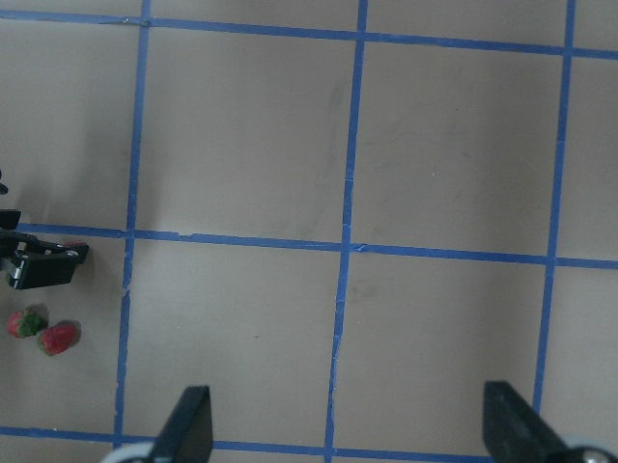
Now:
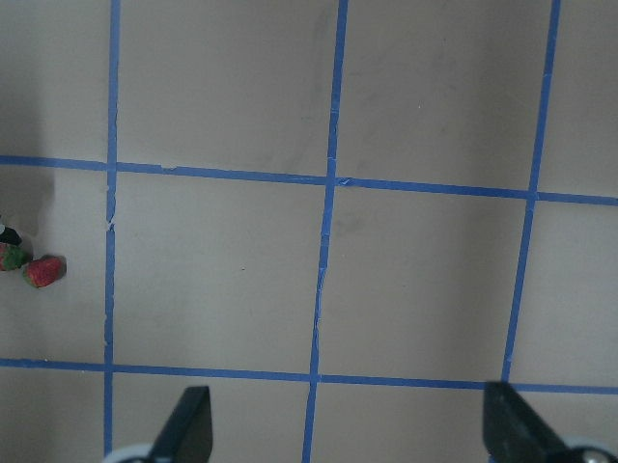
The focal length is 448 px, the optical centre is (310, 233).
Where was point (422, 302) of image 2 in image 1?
[441, 371]
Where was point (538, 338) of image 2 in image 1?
[565, 410]
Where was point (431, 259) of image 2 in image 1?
[449, 327]
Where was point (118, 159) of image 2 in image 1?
[136, 227]
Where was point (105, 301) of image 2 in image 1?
[118, 369]
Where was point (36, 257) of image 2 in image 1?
[51, 323]
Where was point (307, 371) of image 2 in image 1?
[322, 445]
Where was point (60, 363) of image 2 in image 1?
[69, 432]
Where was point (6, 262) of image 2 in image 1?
[21, 329]
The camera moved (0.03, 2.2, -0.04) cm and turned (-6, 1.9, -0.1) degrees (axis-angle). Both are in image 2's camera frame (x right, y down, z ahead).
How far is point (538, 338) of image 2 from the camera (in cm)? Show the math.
In image 1: (565, 410)
Lens distortion: small
Corrected for the turn = (565, 410) rotated by (6, -1.9, 0.1) degrees = (537, 356)
Disparity in y = 356 − 338 = 18 px
Pixels from centre = 356 − 233 = 123 px
Depth = (focal length × move down − pixels from centre × move ahead) ÷ disparity = (448 × 2.2 − 123 × (-0.04)) ÷ 18 = (985.6 − (-4.92)) ÷ 18 = 990.52 ÷ 18 = 55.0 cm
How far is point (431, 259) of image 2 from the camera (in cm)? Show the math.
In image 1: (449, 327)
Lens distortion: small
Corrected for the turn = (449, 327) rotated by (6, -1.9, 0.1) degrees = (431, 278)
Disparity in y = 278 − 259 = 19 px
Pixels from centre = 278 − 233 = 45 px
Depth = (focal length × move down − pixels from centre × move ahead) ÷ disparity = (448 × 2.2 − 45 × (-0.04)) ÷ 19 = (985.6 − (-1.8)) ÷ 19 = 987.4 ÷ 19 = 52.0 cm
